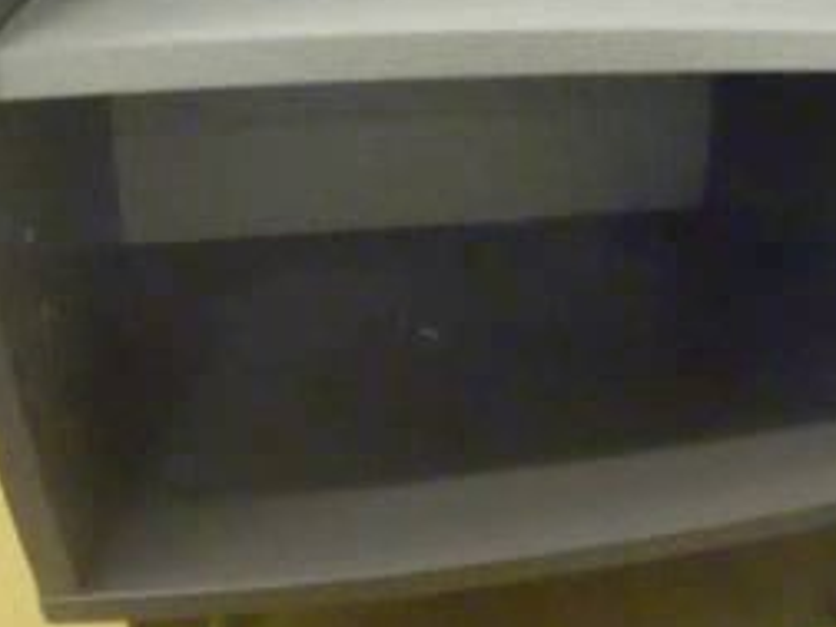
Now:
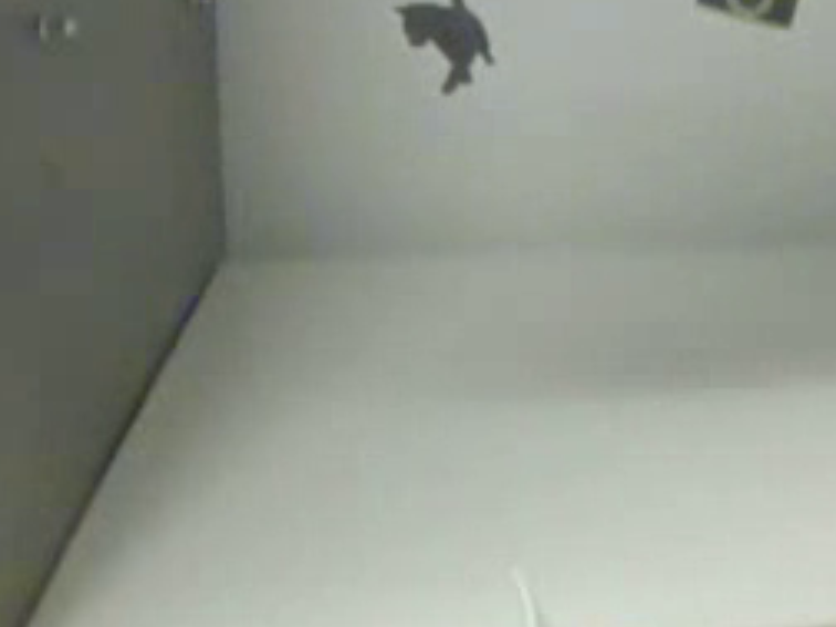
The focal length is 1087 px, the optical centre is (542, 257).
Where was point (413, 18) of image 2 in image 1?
out of view
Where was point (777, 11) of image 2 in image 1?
out of view
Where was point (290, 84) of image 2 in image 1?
out of view
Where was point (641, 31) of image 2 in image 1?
out of view
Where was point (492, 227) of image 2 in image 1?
out of view
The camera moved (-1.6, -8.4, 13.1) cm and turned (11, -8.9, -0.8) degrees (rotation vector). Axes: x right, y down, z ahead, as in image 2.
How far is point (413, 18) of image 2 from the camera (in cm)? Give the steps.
Match in image 1: out of view, so can't triangulate
Estimated depth ≈ 40.9 cm
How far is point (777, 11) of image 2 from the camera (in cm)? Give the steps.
Match in image 1: out of view, so can't triangulate
Estimated depth ≈ 43.4 cm
